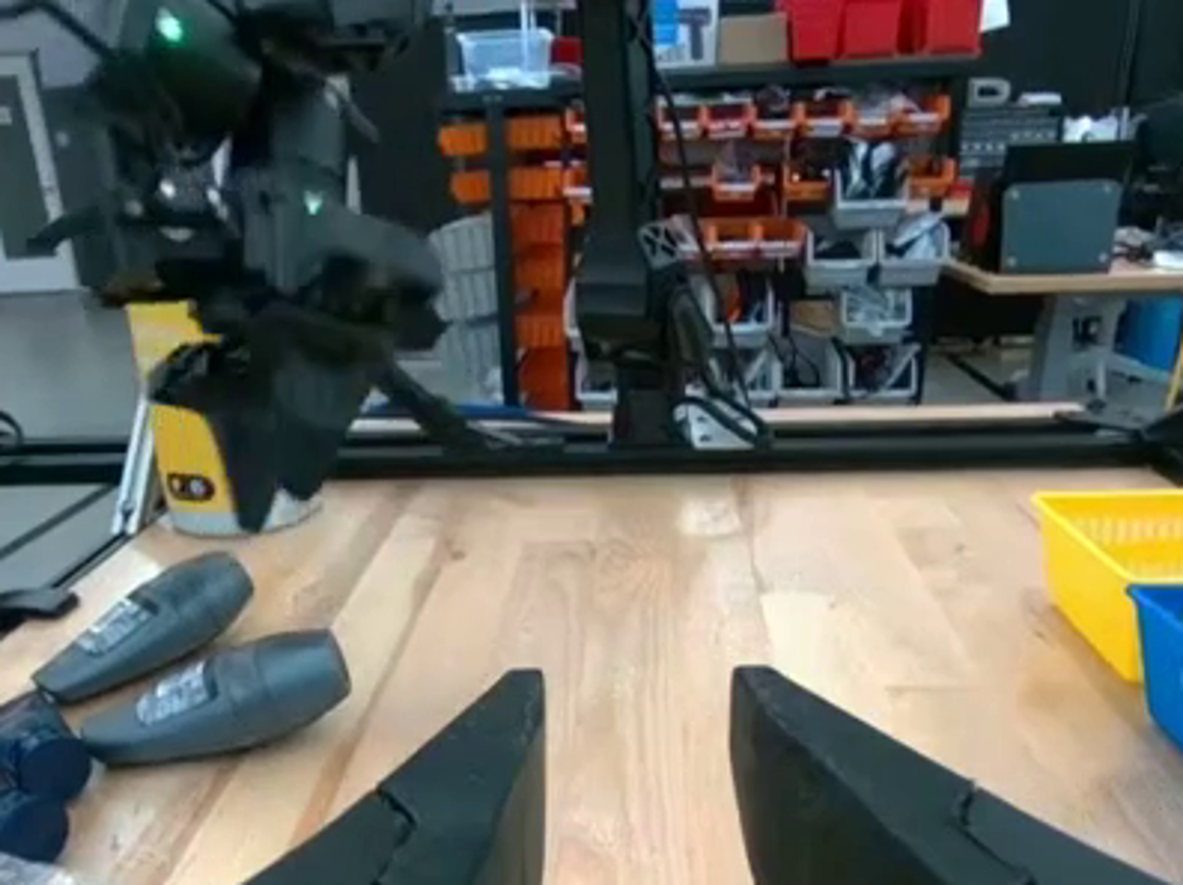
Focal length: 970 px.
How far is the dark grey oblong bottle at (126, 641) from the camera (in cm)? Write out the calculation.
Real size ≈ 10.9 cm
Endpoints: (43, 690), (244, 573)
Size in the image = √((244 − 43)² + (690 − 573)²) = 233 px
Distance from the camera = focal length × real size / size in the image = 970 × 10.9 / 233 = 45.4 cm
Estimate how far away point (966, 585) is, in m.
0.54
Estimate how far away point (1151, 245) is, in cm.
215.7
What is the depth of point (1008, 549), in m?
0.57
